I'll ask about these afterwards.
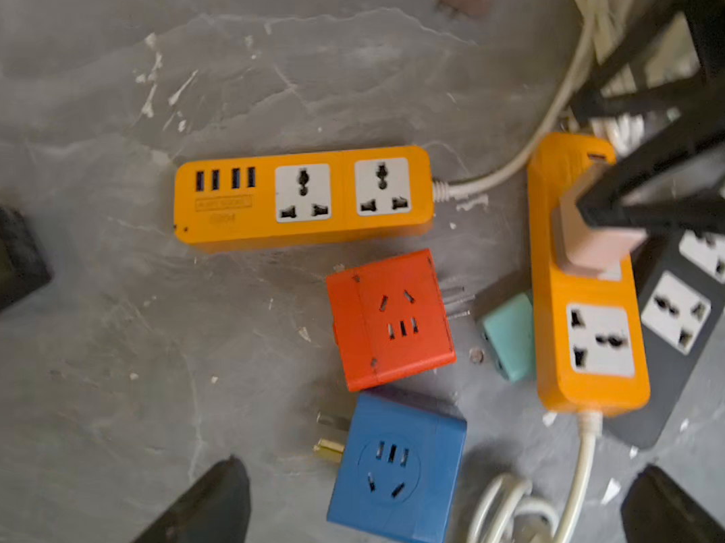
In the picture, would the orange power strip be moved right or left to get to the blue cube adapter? Left.
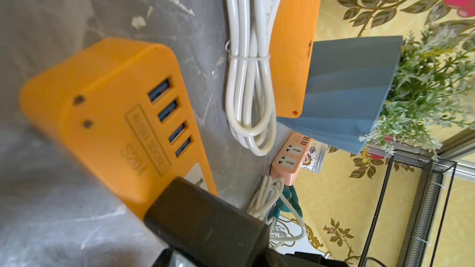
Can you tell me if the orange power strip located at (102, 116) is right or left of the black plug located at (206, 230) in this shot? Left.
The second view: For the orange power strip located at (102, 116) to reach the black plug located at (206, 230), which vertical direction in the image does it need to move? Down.
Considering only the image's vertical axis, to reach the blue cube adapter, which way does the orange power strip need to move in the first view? Down.
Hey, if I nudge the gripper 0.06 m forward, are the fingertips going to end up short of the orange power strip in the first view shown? Yep.
